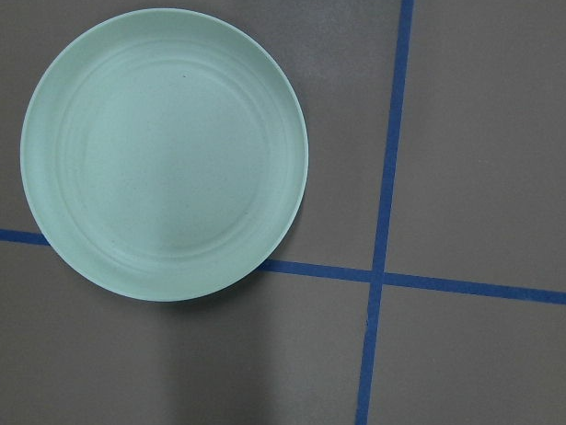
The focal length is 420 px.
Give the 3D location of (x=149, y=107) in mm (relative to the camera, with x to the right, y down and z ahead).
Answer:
(-112, -89, 355)

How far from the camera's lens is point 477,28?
1.147ft

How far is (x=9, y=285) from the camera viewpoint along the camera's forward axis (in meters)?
0.370

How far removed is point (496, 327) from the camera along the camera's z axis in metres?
0.355

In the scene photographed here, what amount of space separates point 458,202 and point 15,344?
40.1 centimetres

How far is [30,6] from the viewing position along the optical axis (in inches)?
14.33

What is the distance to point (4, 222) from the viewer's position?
0.369 metres

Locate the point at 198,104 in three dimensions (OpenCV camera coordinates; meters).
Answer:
(-0.071, -0.091, 0.355)

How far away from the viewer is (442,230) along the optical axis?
354 millimetres

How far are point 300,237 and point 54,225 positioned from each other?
20.1 centimetres

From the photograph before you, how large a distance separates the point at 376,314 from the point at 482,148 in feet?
0.536

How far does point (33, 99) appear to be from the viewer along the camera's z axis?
33.5 centimetres

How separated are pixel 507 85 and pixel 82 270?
1.237 ft

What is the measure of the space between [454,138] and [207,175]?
207 millimetres

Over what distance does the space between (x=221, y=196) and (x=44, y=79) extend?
167 mm

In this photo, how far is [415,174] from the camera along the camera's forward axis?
0.354 m

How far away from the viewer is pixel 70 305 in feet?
1.208

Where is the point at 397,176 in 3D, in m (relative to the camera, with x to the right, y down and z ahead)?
(0.095, -0.030, 0.355)
